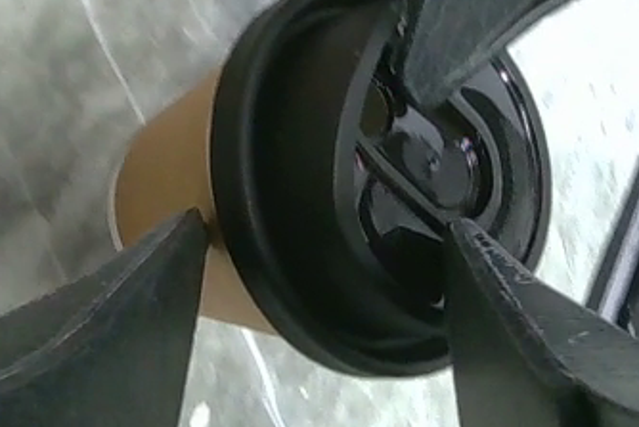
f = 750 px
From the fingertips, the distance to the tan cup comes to 3.9 cm.
